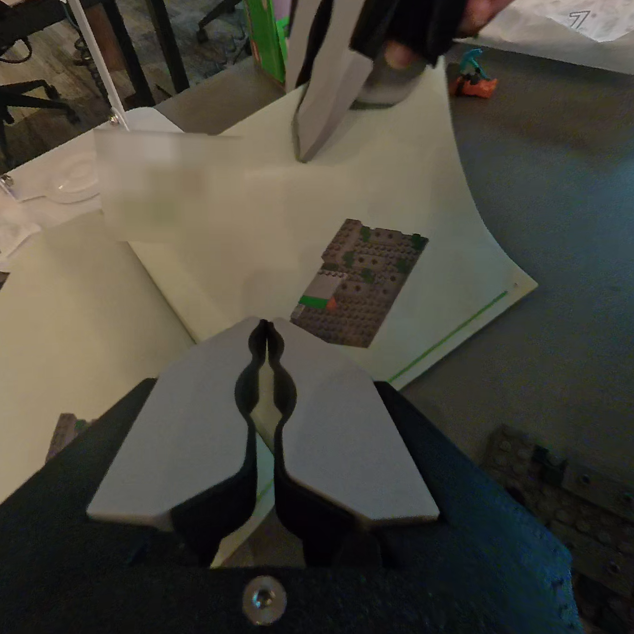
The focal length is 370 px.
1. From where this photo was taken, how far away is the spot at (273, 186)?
21.2 centimetres
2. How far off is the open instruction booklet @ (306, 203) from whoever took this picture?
22.2 centimetres
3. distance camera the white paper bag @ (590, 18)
43.1 centimetres
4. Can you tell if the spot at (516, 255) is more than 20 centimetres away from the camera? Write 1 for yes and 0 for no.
1
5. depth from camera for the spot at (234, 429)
7.7 centimetres
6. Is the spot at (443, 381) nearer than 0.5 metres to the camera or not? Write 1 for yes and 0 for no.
1
